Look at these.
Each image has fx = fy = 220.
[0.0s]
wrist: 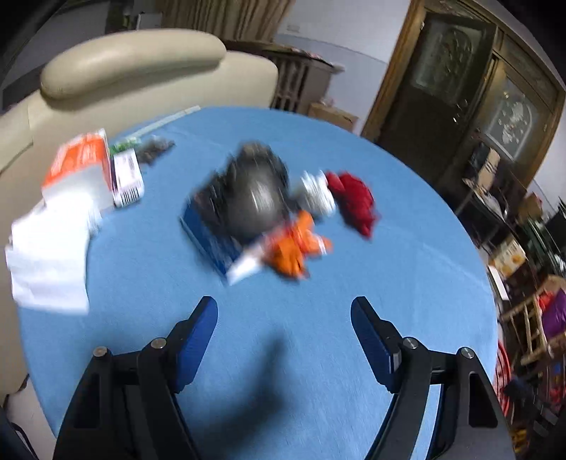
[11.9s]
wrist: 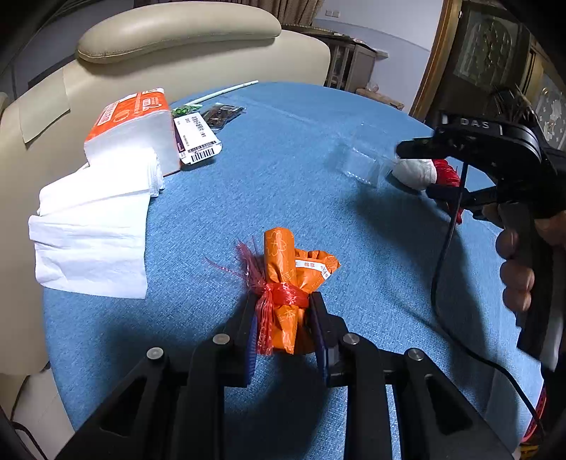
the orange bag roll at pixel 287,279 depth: 111 mm
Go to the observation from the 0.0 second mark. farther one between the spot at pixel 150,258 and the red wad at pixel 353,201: The red wad at pixel 353,201
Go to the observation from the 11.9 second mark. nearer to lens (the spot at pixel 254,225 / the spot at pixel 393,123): The spot at pixel 254,225
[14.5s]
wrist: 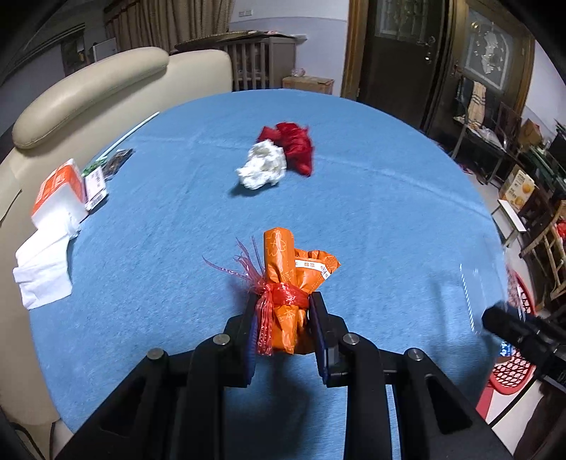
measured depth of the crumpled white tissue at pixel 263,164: 236 mm
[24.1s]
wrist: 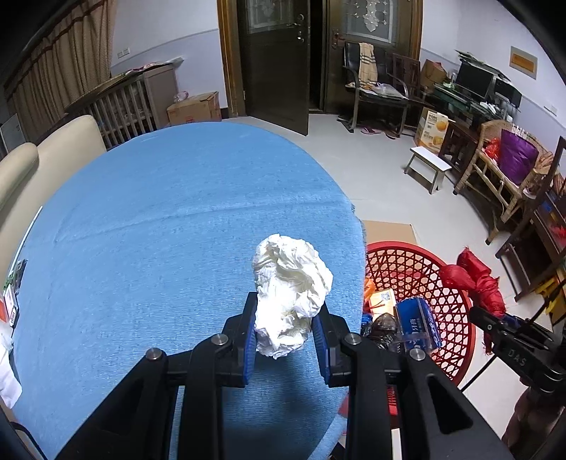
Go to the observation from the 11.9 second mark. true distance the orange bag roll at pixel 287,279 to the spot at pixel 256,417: 81 mm
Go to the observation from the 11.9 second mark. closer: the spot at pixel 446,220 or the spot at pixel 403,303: The spot at pixel 403,303
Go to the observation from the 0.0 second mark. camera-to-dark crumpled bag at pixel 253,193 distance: 167 mm
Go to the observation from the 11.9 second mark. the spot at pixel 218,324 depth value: 120 mm
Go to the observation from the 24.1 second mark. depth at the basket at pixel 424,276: 295 mm
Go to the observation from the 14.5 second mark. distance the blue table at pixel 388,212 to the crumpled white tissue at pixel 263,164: 156 mm
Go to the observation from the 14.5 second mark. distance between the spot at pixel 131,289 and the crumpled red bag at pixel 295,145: 252 mm
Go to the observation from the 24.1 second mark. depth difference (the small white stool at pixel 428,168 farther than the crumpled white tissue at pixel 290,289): 1101 mm
